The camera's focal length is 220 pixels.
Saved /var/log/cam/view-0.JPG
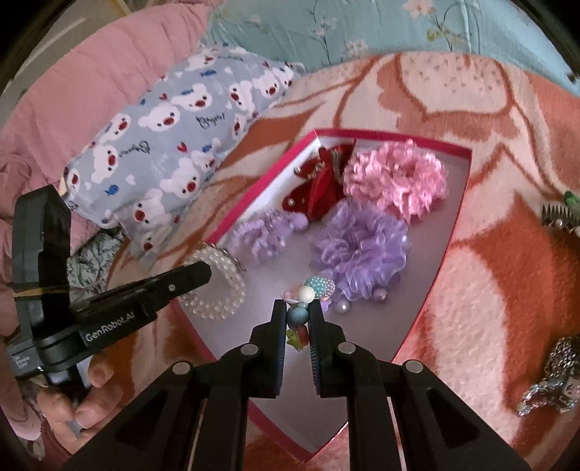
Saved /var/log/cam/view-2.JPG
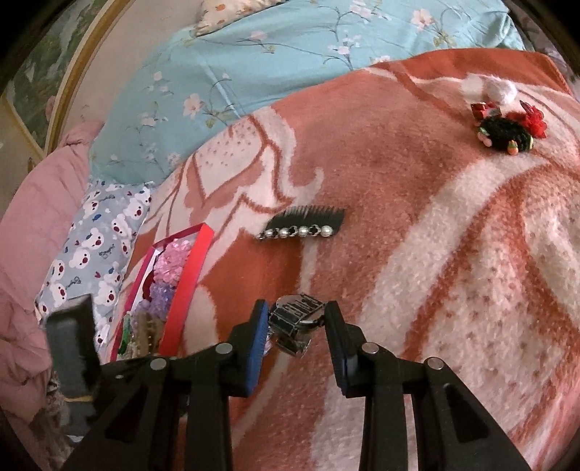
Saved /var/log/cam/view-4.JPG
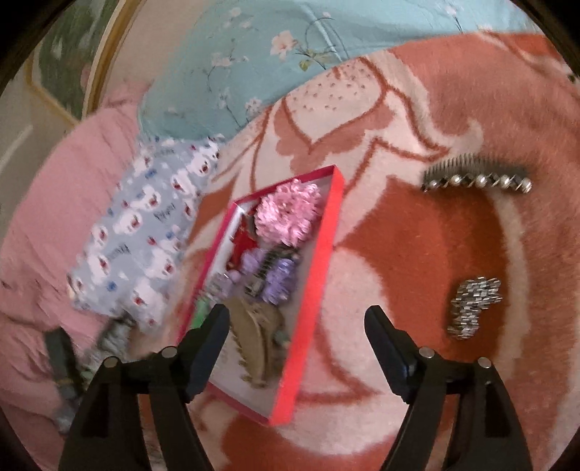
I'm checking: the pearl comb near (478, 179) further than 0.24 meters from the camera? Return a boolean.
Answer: false
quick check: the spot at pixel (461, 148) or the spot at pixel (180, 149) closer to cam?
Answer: The spot at pixel (461, 148) is the nearer one.
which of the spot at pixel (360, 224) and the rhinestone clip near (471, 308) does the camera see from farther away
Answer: The spot at pixel (360, 224) sits farther back.
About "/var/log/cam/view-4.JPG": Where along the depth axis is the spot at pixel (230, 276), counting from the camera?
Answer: 0.286 meters or so.
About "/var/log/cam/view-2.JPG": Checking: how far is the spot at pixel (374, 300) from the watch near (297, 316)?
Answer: I'd say 0.074 meters.
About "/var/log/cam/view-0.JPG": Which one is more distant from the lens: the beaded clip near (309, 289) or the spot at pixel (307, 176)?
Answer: I think the spot at pixel (307, 176).
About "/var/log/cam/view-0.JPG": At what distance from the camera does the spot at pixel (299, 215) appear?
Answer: It's 0.208 meters away.
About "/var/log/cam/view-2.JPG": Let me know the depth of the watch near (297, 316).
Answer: 0.118 meters.
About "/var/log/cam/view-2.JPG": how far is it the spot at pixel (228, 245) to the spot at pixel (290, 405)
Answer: About 0.248 meters, straight-line.
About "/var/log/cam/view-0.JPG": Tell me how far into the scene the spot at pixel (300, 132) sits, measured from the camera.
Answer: The depth is 0.335 meters.
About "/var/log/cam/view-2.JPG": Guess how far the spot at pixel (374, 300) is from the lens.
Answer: It's roughly 0.162 meters from the lens.
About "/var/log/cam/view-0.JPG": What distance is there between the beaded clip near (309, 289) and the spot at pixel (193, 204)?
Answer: Somewhere around 0.331 meters.
